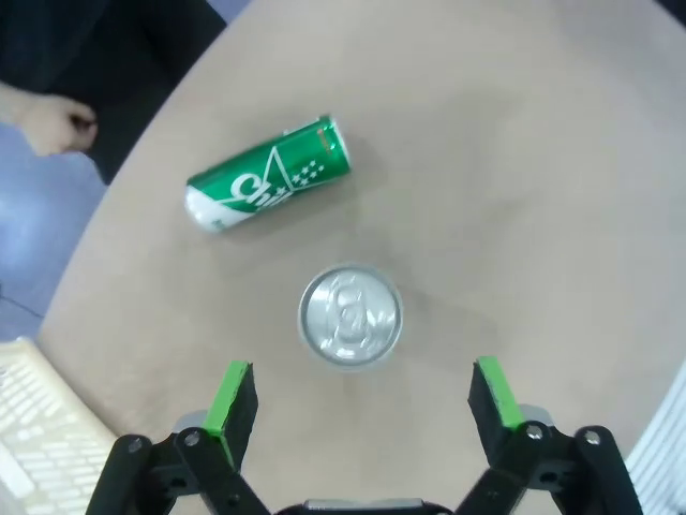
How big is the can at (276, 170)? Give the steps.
Real size ≈ 13.5 cm
Opposite edges: (187, 211), (343, 140)
Size in pixels = √((343 - 187)² + (211 - 140)²) = 171 px
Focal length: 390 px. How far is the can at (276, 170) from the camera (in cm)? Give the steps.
Distance = focal length · real size / size in pixels = 390 · 13.5 / 171 = 30.8 cm
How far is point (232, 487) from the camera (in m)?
0.077
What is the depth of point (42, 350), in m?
0.349
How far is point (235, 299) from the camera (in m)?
0.331
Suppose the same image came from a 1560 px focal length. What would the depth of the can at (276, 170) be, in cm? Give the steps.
Distance = focal length · real size / size in pixels = 1560 · 13.5 / 171 = 123.2 cm
